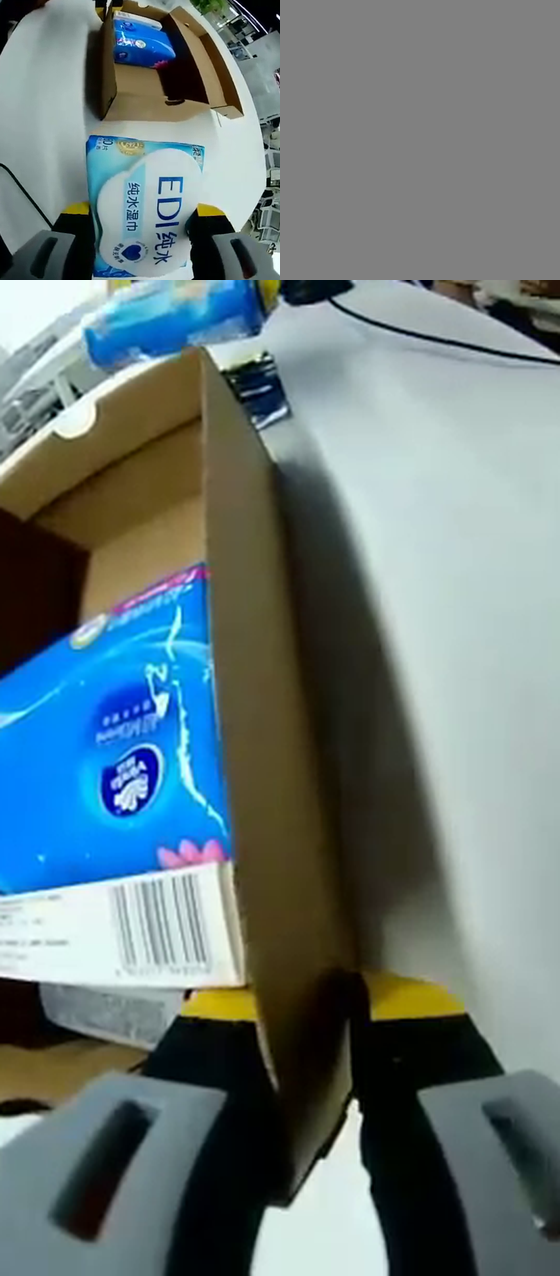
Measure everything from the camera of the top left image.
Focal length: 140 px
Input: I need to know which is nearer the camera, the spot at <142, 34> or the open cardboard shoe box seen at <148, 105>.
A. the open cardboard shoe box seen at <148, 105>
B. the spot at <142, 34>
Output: A
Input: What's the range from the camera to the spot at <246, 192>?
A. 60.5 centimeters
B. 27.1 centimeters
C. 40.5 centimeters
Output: C
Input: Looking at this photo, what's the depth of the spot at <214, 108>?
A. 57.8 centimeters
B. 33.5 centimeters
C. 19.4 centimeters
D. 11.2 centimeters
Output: C
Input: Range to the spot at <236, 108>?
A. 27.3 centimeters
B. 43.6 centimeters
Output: A
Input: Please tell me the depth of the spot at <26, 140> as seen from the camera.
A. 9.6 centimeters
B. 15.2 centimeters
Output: B
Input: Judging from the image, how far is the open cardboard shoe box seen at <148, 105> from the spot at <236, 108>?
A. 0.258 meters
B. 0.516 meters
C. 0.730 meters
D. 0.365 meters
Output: A
